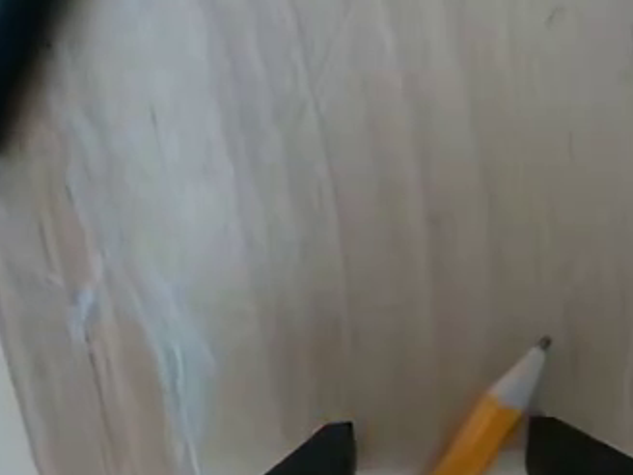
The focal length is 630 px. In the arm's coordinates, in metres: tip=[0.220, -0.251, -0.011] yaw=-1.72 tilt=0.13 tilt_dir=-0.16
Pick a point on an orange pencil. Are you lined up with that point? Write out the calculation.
Orange pencil: pixel (446, 474)
Spot straight below the gripper: (437, 439)
Gap right in the picture ~ 0.000 m
Gap up in the picture ~ -0.003 m
Picture right, in the arm's axes = (cos(yaw), sin(yaw)) = (cos(-1.72), sin(-1.72)) = (-0.149, -0.989)
Picture up, in the arm's axes = (-sin(yaw), cos(yaw)) = (0.989, -0.149)
Move = gap right * picture right + gap up * picture up = 0.000 * (-0.149, -0.989) + (-0.003) * (0.989, -0.149) = (-0.003, 0.000) m
New position = tip + move = (0.220, -0.251) + (-0.003, 0.000) = (0.217, -0.251) m
Distance to move = sqrt((-0.003)**2 + 0.000**2) = 0.003 m
Lined up (within 0.02 m)? 0.003 < 0.02, so yes
